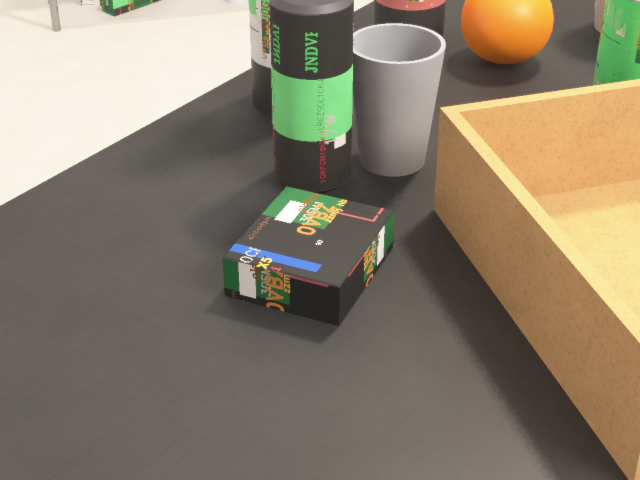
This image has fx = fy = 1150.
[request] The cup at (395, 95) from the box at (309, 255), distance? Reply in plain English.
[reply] roughly 147mm
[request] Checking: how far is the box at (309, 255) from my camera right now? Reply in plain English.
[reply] That's 664mm.
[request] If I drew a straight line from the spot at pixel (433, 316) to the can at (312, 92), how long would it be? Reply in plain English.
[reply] Just about 168mm.
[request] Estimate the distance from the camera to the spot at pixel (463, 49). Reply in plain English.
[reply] It's about 970mm away.
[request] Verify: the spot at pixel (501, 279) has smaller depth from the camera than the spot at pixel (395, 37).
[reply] yes
